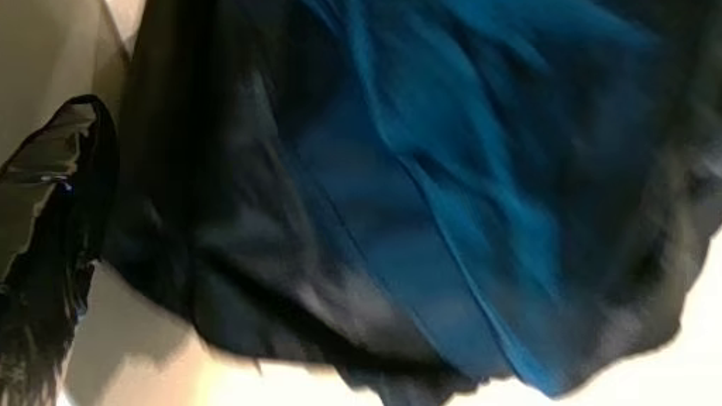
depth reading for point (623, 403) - 0.34 m
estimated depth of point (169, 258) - 0.15 m
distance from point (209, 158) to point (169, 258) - 0.02 m
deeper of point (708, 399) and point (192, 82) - point (708, 399)
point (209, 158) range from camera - 0.14 m
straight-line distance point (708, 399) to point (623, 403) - 0.03 m
